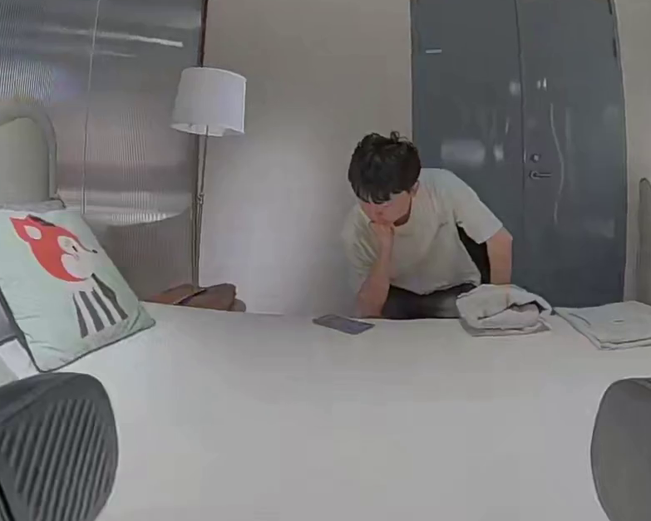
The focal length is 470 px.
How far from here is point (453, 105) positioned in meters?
2.70

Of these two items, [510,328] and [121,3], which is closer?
[510,328]

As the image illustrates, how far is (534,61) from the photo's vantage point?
2.60 m

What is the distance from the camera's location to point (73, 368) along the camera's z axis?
888mm

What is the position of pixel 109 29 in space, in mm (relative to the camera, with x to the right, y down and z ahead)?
(-995, -981, 1801)

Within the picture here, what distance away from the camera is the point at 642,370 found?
814mm

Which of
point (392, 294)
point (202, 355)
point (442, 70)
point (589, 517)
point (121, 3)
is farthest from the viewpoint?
point (442, 70)

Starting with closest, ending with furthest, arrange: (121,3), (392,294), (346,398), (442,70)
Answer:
(346,398) < (392,294) < (121,3) < (442,70)

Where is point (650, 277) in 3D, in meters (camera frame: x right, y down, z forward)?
(2.033, 0.199, 2.545)

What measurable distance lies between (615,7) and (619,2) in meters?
0.06

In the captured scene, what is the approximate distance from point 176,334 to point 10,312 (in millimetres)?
423

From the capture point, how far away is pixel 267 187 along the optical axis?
2.86 meters

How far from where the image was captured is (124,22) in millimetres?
1917

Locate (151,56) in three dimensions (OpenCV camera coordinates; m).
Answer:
(-0.941, -1.037, 2.228)

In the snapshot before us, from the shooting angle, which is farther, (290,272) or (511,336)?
(290,272)

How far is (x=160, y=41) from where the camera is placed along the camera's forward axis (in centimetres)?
228.2

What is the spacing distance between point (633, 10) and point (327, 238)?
2614mm

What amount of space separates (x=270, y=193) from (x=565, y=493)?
8.339 feet

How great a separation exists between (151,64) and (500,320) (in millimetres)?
2099

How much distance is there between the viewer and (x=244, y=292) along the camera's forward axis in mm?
2954

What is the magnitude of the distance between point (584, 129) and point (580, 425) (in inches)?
101.00

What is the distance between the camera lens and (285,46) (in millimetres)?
2757

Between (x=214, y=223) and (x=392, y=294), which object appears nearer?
(x=392, y=294)
